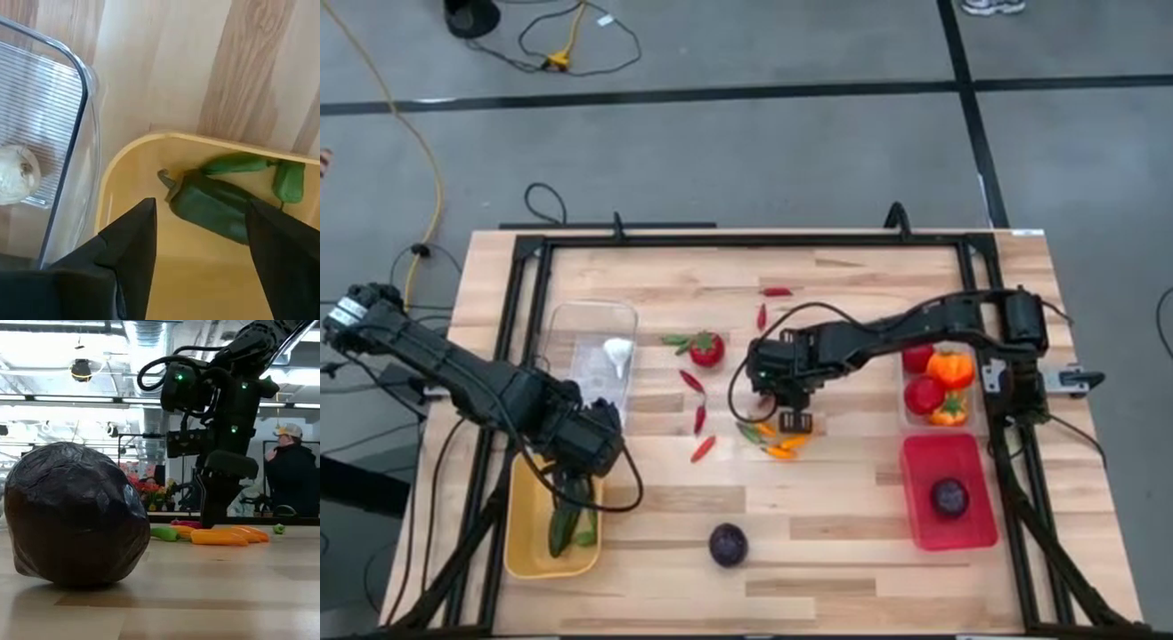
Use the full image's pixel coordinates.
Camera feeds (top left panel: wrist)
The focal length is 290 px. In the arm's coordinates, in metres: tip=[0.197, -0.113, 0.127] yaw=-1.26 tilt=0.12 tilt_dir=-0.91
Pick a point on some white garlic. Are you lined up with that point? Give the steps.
White garlic: pixel (6, 173)
Going straight down, the gripper lands at: (170, 138)
Error right in the picture ≈ -0.116 m
Error up in the picture ≈ -0.014 m
Picture right, in the arm's axes = (cos(yaw), sin(yaw)) = (cos(-1.26), sin(-1.26)) = (0.306, -0.952)
Picture up, in the arm's axes = (-sin(yaw), cos(yaw)) = (0.952, 0.306)
Move = error right * picture right + error up * picture up = -0.116 * (0.306, -0.952) + (-0.014) * (0.952, 0.306) = (-0.049, 0.106) m
Target = tip + move = (0.197, -0.113) + (-0.049, 0.106) = (0.148, -0.007) m
Length of the move = sqrt((-0.049)^2 + 0.106^2) = 0.117 m
Lined up (within 0.02 m)? 0.117 >= 0.02, so no
